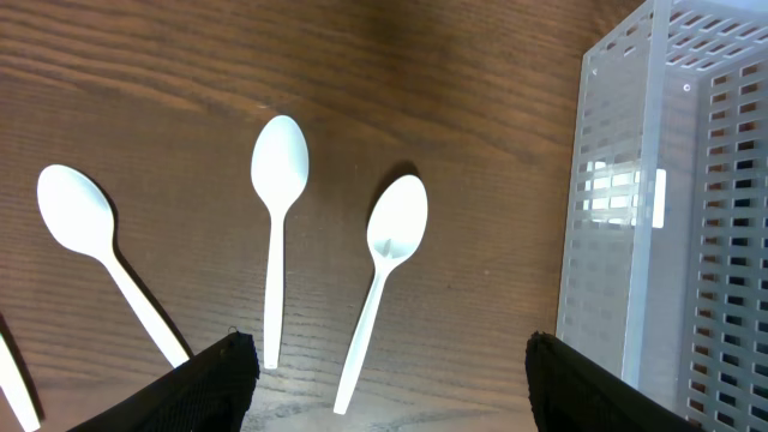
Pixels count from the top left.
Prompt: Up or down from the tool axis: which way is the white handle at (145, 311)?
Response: Down

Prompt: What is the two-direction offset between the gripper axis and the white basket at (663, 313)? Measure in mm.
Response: 216 mm right, 128 mm down

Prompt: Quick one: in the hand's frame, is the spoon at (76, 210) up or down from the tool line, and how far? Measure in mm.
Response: 32 mm down

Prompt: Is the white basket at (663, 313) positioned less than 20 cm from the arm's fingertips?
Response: No

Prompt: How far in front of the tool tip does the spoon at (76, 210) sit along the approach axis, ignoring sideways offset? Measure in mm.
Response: 150 mm

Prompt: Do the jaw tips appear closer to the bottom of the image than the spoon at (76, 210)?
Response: Yes

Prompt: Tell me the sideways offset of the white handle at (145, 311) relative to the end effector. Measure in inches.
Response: 6.1 in left

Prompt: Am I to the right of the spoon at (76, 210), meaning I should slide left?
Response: Yes

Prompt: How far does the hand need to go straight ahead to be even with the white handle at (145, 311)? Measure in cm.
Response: 12.7 cm

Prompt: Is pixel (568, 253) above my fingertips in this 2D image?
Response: Yes

